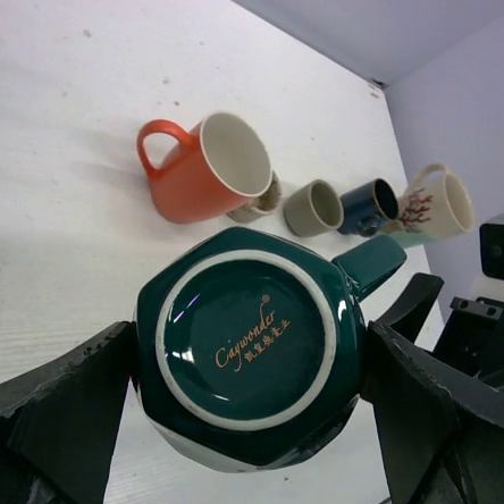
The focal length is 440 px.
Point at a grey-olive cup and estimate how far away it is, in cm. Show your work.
Pixel: (313, 209)
Endpoints: (302, 189), (323, 231)
Size in pixels = sqrt((323 - 302)**2 + (231 - 189)**2) = 47 px
Physical size ~ 5.8 cm
Depth = focal length * physical size / size in pixels = 440 * 5.8 / 47 = 54.3 cm
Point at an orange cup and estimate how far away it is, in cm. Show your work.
Pixel: (233, 164)
Endpoints: (148, 179), (262, 144)
Size in pixels = sqrt((262 - 148)**2 + (179 - 144)**2) = 119 px
Physical size ~ 11.2 cm
Depth = focal length * physical size / size in pixels = 440 * 11.2 / 119 = 41.4 cm
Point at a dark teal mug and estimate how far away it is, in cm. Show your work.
Pixel: (250, 324)
Endpoints: (260, 469), (273, 236)
Size in pixels = sqrt((273 - 260)**2 + (469 - 236)**2) = 233 px
Physical size ~ 6.1 cm
Depth = focal length * physical size / size in pixels = 440 * 6.1 / 233 = 11.5 cm
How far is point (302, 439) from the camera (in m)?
0.112
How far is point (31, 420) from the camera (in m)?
0.089
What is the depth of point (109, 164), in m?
0.410
